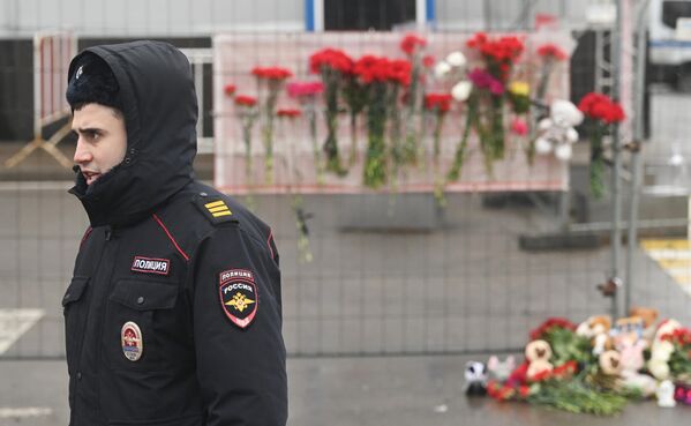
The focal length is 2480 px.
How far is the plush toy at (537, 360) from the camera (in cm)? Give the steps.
Endpoints: (538, 339), (538, 380)
True span ≈ 22.2 cm
Span in pixels = 380 − 339 = 41 px
Depth = focal length × true span ÷ span in pixels = 2480 × 22.2 ÷ 41 = 1342.8 cm
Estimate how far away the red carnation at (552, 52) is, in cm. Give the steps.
Endpoints: (536, 49), (567, 55)
True span ≈ 18.5 cm
Span in pixels = √((567 − 536)² + (55 − 49)²) = 32 px
Depth = focal length × true span ÷ span in pixels = 2480 × 18.5 ÷ 32 = 1433.8 cm
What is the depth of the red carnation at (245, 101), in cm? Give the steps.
Endpoints: (233, 98), (257, 102)
True span ≈ 14.0 cm
Span in pixels = √((257 − 233)² + (102 − 98)²) = 24 px
Depth = focal length × true span ÷ span in pixels = 2480 × 14.0 ÷ 24 = 1446.7 cm
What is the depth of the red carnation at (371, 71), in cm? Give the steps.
Endpoints: (353, 69), (390, 69)
True span ≈ 21.0 cm
Span in pixels = 390 − 353 = 37 px
Depth = focal length × true span ÷ span in pixels = 2480 × 21.0 ÷ 37 = 1407.6 cm
